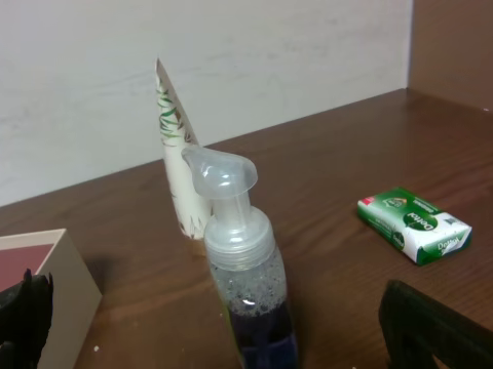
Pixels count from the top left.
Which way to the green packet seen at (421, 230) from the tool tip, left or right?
right
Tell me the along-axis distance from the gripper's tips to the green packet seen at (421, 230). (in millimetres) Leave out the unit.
184
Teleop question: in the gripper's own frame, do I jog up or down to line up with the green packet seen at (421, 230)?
down
